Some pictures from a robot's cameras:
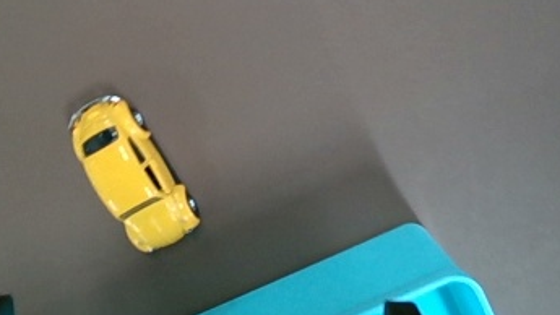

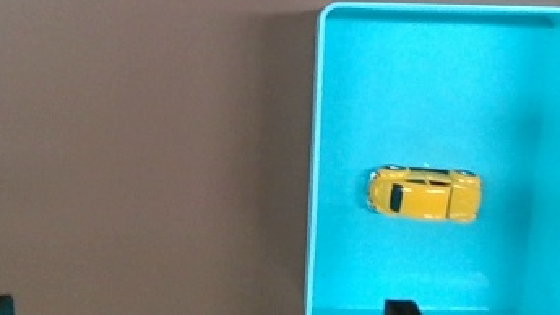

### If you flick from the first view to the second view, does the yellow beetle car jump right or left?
right

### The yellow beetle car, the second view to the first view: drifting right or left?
left

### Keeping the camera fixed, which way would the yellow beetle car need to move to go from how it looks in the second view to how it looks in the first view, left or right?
left

